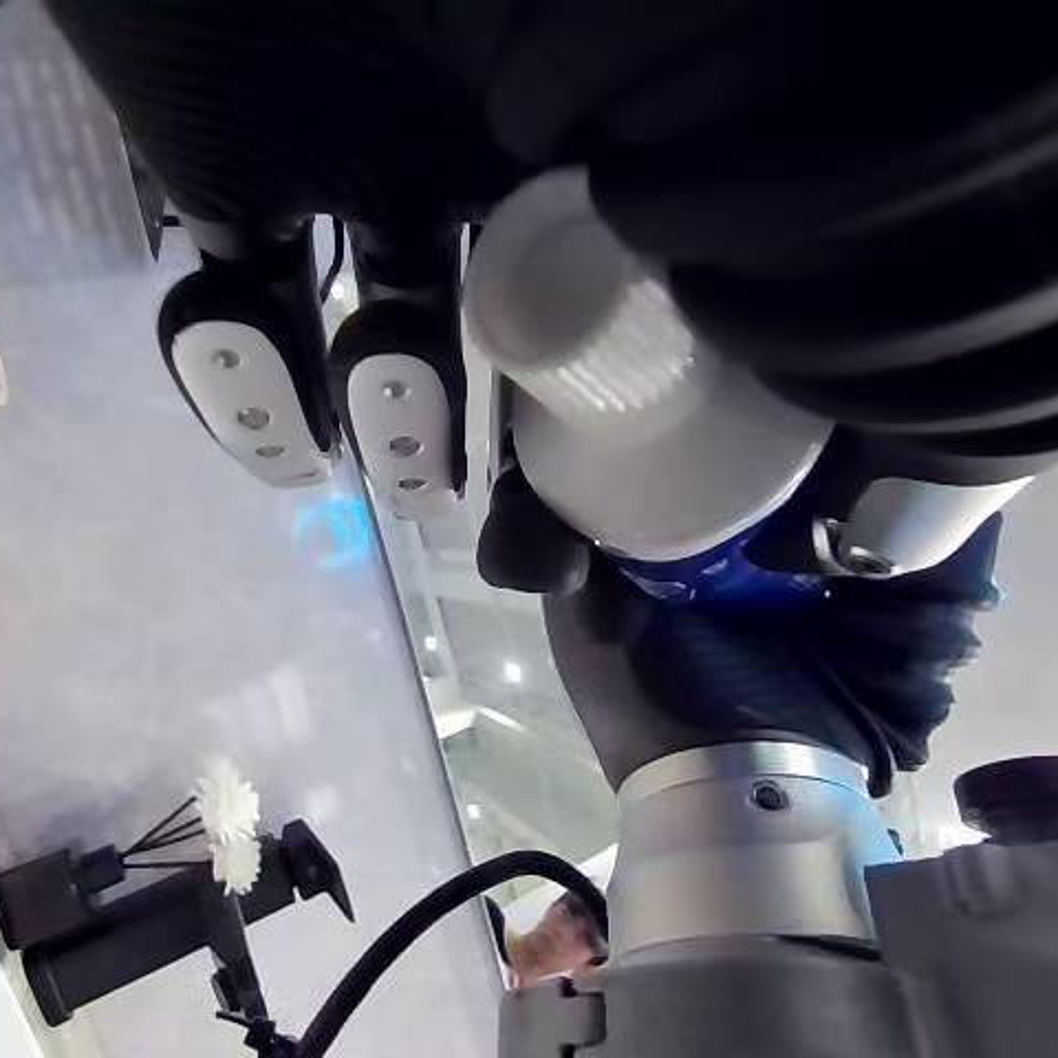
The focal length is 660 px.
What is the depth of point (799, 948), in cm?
10.8
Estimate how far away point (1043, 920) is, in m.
0.104
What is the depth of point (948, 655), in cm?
14.1
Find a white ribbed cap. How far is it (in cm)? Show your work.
Position in the image: (607, 364)
Edges: (495, 212), (656, 433)
Size in the image = √((656 − 495)² + (433 − 212)²) = 273 px
Real size ≈ 3.0 cm
Distance from the camera = focal length × real size / size in the image = 660 × 3.0 / 273 = 7.3 cm
